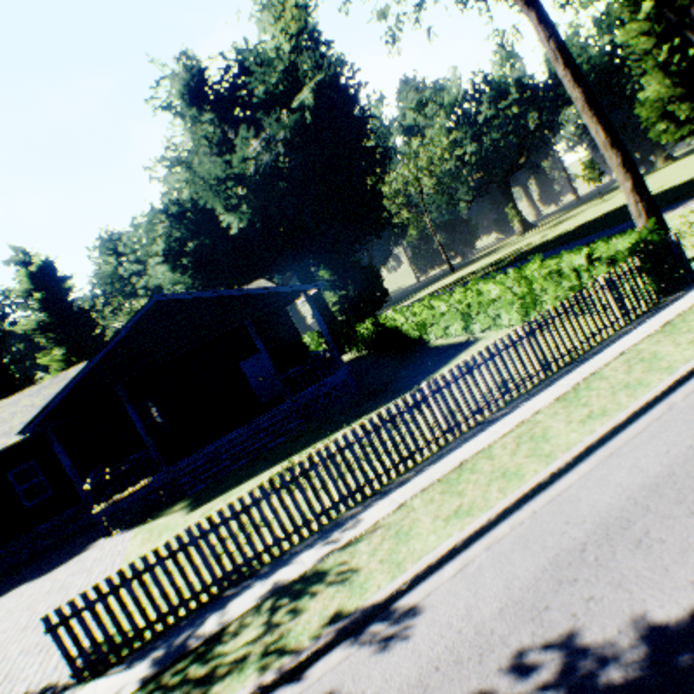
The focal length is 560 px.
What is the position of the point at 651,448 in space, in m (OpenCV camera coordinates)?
(3.92, 1.29, 6.93)

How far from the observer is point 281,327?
2660 centimetres

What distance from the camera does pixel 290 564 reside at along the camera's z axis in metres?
9.17

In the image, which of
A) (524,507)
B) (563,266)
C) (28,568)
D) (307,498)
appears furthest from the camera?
(28,568)

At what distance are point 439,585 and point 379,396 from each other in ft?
42.0

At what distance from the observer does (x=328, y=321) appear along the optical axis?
43288 millimetres

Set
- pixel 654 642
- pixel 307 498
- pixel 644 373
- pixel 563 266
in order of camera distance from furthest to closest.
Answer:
pixel 563 266, pixel 307 498, pixel 644 373, pixel 654 642

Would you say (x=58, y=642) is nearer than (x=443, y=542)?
No

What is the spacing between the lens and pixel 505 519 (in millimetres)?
7193

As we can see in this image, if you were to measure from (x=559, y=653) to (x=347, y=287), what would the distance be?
44.4 metres

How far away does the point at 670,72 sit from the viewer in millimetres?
55333

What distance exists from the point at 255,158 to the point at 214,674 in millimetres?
30086

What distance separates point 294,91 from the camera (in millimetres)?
34715

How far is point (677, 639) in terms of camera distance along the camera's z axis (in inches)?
164

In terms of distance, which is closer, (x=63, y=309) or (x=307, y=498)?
(x=307, y=498)

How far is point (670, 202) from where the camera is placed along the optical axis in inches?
1195

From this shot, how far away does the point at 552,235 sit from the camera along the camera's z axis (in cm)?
5228

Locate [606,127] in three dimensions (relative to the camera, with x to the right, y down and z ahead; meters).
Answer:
(7.27, -6.14, 14.82)

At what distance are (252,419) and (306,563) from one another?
1410 centimetres

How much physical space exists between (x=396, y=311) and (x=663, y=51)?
50739mm

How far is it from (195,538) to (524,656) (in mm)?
6299

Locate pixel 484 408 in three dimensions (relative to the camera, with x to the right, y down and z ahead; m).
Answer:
(2.86, 1.25, 11.27)

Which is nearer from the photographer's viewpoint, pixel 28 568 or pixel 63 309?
pixel 28 568
